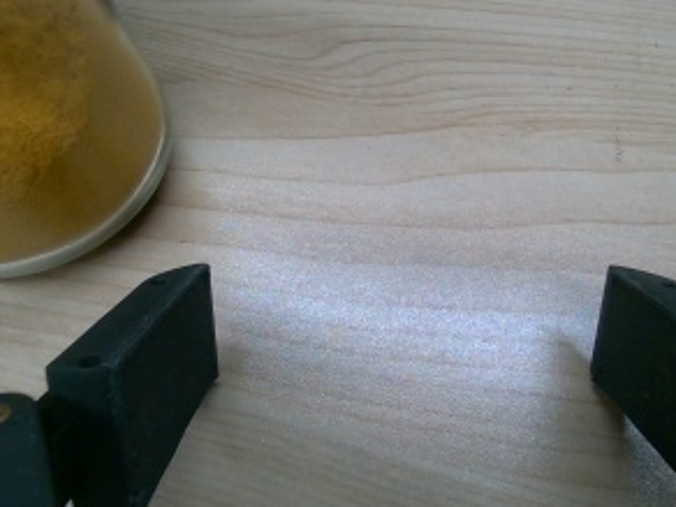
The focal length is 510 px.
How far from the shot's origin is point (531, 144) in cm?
15.7

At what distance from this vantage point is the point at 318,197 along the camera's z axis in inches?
6.04

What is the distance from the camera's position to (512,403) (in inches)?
4.77

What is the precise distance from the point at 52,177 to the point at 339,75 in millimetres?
98

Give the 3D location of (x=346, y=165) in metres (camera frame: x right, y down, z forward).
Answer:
(0.003, -0.028, 0.159)

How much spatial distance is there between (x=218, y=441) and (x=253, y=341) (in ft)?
0.09

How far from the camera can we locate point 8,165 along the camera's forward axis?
0.375 feet

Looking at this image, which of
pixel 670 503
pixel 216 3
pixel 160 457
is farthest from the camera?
pixel 216 3

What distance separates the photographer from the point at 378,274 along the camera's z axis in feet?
0.46

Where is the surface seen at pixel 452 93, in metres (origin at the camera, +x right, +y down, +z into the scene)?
(0.039, -0.054, 0.168)

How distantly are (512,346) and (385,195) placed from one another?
57mm

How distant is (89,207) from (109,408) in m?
0.08

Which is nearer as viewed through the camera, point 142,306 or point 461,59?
point 142,306

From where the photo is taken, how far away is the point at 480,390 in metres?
0.12

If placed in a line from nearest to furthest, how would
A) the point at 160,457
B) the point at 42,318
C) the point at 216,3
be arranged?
the point at 160,457
the point at 42,318
the point at 216,3

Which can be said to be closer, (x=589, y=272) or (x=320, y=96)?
(x=589, y=272)

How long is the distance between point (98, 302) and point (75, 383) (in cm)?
8.6

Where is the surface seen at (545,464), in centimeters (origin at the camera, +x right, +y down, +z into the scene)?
(4.8, 4.9, 11.4)

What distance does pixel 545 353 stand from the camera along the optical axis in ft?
0.41

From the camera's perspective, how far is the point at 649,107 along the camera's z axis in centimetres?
16.0

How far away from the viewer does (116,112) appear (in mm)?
131

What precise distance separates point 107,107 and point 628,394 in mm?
131
